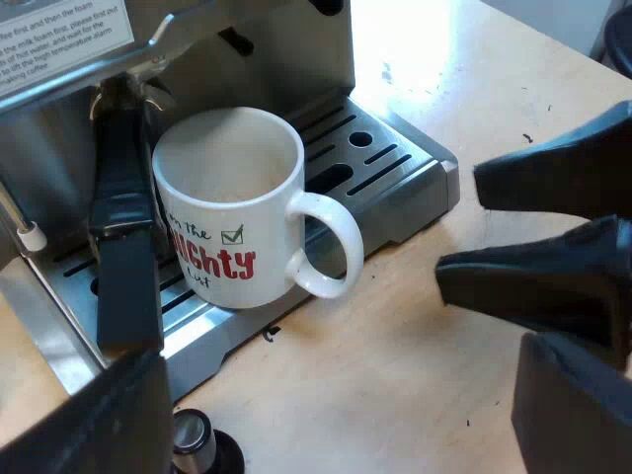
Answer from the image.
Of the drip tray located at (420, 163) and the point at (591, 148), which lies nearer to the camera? point at (591, 148)
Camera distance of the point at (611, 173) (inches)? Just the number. 10.1
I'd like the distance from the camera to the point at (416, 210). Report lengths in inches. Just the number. 18.0
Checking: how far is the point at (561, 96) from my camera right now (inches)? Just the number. 24.1
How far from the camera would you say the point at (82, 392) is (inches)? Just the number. 3.8
